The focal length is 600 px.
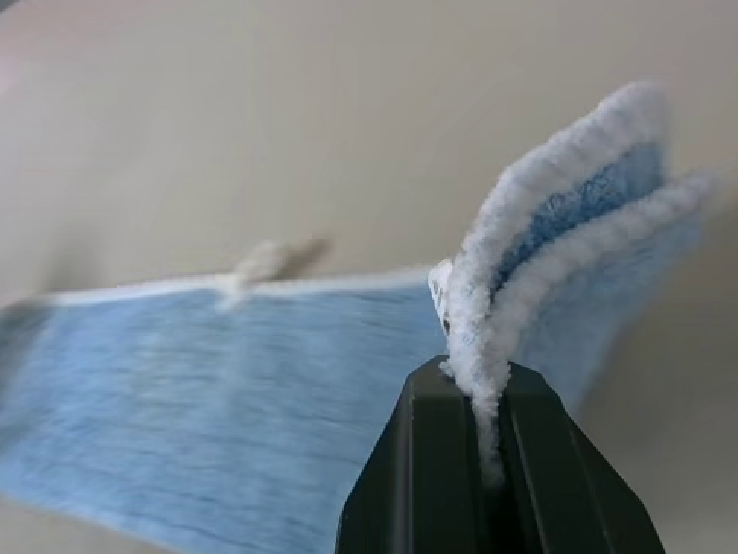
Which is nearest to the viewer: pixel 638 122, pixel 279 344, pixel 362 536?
pixel 362 536

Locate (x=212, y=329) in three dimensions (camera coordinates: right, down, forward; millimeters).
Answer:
(-65, 22, 250)

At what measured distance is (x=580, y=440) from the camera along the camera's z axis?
6.8 cm

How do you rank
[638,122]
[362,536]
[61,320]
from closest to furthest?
[362,536] < [638,122] < [61,320]

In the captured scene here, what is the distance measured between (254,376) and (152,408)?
57 mm

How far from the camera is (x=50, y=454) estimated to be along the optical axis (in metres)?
0.279

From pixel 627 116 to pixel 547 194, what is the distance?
0.063 ft

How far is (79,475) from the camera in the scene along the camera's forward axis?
259 millimetres

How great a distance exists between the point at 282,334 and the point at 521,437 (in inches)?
6.48

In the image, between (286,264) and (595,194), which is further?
(286,264)

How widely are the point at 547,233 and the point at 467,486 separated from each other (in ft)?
0.153

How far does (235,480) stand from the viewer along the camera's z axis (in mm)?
205

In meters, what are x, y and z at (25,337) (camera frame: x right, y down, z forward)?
(-0.197, 0.035, 0.350)

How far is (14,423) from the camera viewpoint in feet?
1.022

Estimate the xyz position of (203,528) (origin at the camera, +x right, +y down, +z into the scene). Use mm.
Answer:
(-58, 88, 206)

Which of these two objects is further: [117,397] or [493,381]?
[117,397]

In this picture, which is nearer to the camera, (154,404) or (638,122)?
(638,122)

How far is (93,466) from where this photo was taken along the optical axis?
25.6 centimetres

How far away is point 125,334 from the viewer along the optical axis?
289 mm

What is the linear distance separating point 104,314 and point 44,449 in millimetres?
70

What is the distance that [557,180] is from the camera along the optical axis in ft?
0.289

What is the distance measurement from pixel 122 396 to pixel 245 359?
2.94 inches

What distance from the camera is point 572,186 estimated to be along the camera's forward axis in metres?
0.091
